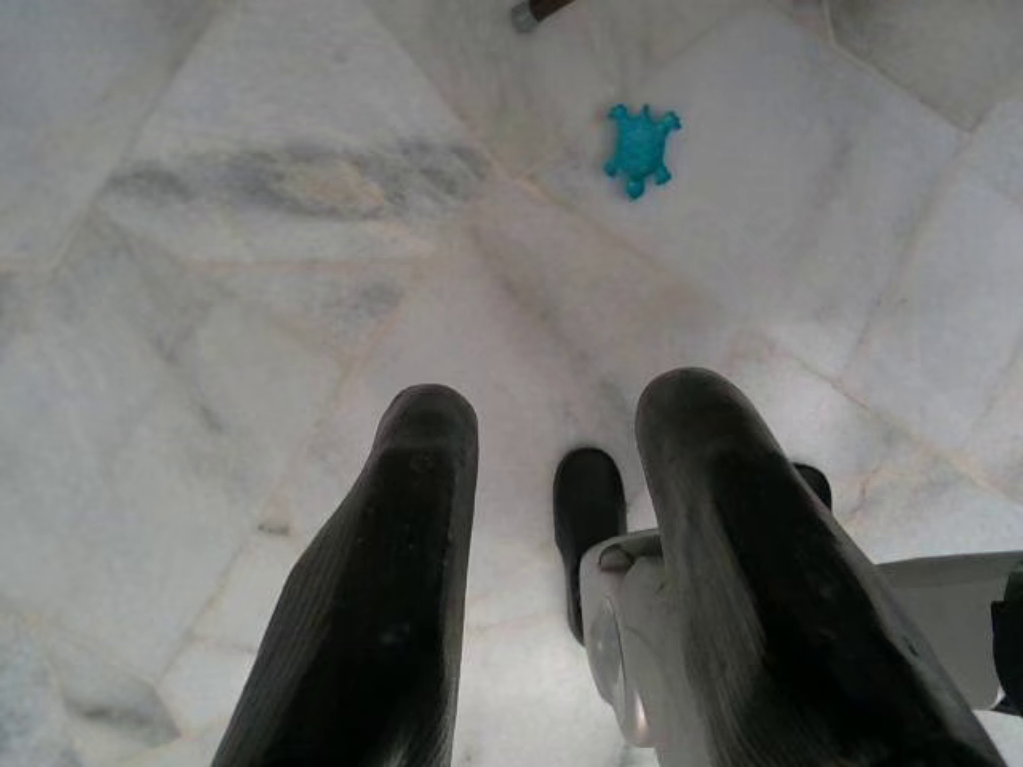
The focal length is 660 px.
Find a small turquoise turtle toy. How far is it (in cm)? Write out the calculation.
Pixel: (640, 143)
Edge pixels: (638, 197), (647, 105)
Size in the image = √((647 − 638)² + (197 − 105)²) = 92 px
Physical size ≈ 9.0 cm
Depth = focal length × physical size / size in the image = 660 × 9.0 / 92 = 64.6 cm
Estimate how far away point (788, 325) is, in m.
0.641
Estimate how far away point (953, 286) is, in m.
0.645
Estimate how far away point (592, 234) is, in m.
0.641
